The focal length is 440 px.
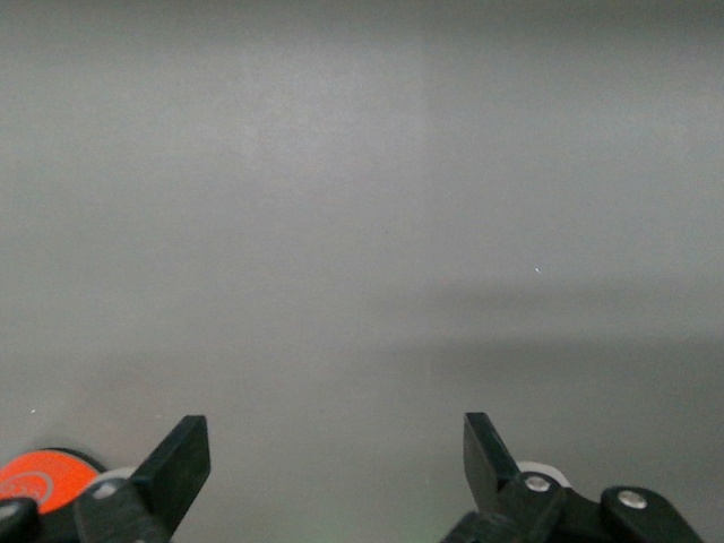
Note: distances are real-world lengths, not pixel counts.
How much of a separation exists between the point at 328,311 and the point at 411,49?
0.328 metres

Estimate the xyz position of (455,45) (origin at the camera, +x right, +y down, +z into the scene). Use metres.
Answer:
(0.102, -0.261, 0.493)

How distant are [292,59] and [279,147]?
0.101 m

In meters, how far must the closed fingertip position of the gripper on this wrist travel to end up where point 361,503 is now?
0.528

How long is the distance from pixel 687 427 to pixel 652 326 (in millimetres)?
149

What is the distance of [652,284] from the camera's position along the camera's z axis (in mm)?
533

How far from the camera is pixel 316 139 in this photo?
52.4 cm

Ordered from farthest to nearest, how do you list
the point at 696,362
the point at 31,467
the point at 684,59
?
1. the point at 31,467
2. the point at 696,362
3. the point at 684,59

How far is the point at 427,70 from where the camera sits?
50.0cm

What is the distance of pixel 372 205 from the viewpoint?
1.758ft

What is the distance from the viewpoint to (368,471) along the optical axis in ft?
2.002

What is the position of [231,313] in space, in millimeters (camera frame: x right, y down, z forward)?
(-177, 49, 576)

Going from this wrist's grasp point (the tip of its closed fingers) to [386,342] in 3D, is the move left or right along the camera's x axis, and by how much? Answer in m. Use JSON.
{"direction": "right", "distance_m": 0.037}

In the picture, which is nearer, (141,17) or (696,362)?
(141,17)

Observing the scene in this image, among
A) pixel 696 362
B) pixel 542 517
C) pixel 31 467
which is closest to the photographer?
pixel 542 517

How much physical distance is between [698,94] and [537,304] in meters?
0.293

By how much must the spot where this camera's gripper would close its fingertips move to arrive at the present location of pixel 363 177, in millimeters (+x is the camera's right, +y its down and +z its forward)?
(8, -182, 365)

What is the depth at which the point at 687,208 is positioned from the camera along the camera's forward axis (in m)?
0.512

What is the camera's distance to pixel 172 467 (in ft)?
0.407

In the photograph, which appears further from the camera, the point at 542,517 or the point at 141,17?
the point at 141,17

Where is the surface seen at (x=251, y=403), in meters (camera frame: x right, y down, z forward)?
(-0.156, 0.174, 0.601)

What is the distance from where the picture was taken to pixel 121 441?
0.627 meters

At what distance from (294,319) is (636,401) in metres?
0.456

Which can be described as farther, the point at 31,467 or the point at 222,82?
the point at 31,467

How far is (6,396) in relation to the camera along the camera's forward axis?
62.4 cm

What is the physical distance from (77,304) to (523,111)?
621 millimetres

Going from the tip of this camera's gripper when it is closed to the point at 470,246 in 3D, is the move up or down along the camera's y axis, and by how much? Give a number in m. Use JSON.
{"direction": "up", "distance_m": 0.099}
